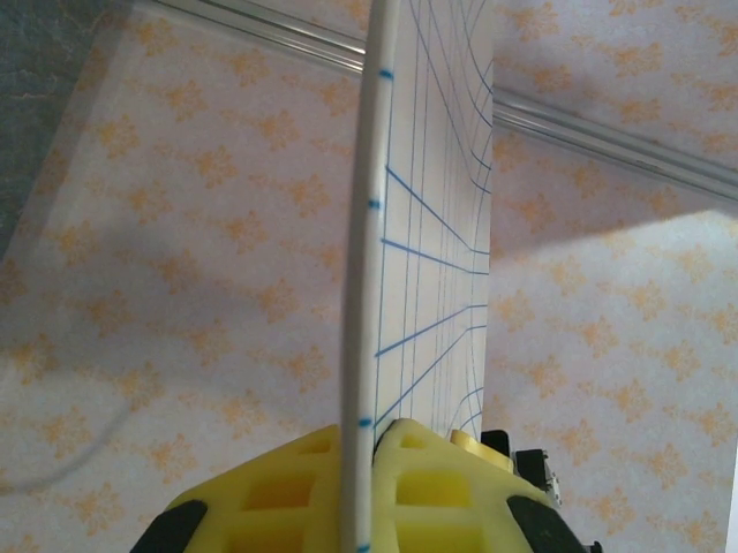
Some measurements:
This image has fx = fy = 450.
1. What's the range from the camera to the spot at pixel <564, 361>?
about 24 inches
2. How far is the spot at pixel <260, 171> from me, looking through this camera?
about 23 inches
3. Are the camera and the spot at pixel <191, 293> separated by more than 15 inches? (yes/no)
yes
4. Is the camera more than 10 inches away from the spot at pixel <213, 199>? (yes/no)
yes
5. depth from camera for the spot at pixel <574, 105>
about 24 inches
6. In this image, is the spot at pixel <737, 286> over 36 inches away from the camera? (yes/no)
no
